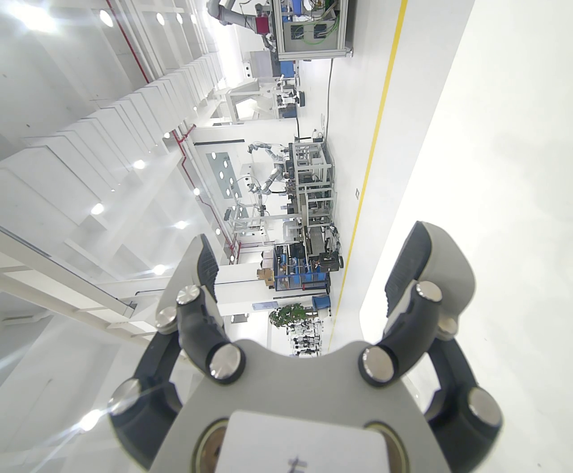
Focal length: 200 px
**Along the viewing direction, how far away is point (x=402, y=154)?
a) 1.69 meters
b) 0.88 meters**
a

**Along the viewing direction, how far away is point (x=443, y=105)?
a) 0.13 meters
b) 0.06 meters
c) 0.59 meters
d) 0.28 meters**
d

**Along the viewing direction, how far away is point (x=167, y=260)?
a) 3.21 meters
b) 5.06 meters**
b

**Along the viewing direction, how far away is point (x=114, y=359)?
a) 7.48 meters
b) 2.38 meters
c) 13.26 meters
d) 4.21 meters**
d

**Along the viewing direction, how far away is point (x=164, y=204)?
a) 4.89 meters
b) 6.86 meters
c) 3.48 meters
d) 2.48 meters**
a

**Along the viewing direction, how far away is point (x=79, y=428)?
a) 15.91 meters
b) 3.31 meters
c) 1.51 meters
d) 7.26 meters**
b

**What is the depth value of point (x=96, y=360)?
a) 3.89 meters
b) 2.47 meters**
a

